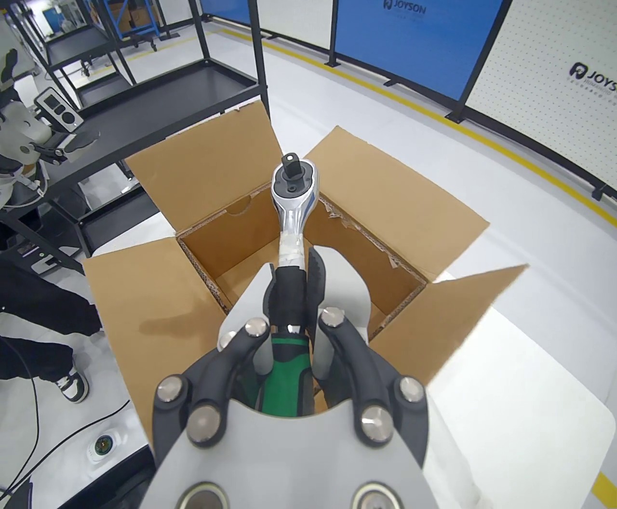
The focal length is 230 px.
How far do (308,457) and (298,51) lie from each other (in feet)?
11.334

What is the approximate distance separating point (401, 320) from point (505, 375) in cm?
28.3

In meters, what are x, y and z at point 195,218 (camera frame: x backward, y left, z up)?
(-0.363, 0.166, 0.062)

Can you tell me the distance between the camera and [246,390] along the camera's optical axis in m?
0.080

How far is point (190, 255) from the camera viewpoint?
346 millimetres

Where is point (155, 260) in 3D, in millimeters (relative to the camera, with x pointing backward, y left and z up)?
(-319, 201, -2)

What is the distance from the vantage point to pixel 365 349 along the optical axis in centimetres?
7.8

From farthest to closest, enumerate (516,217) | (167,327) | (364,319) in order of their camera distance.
(516,217)
(167,327)
(364,319)

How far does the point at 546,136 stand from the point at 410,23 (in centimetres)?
131.2

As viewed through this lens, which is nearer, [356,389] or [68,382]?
[356,389]

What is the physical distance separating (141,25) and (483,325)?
3.992 metres

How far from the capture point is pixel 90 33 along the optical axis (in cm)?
110.3

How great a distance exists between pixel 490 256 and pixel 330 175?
4.200 feet

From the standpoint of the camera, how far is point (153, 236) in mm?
551

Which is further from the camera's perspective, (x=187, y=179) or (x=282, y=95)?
(x=282, y=95)

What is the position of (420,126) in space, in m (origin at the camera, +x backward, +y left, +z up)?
(-1.762, -0.946, 1.048)

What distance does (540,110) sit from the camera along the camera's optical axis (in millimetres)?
1402

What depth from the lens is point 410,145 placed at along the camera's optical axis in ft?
5.405

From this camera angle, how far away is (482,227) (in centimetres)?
31.3

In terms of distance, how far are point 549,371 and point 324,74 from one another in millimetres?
2735

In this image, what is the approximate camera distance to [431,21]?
1505 millimetres

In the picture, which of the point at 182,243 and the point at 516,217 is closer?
the point at 182,243

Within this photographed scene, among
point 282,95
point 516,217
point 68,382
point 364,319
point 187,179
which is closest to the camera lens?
point 364,319
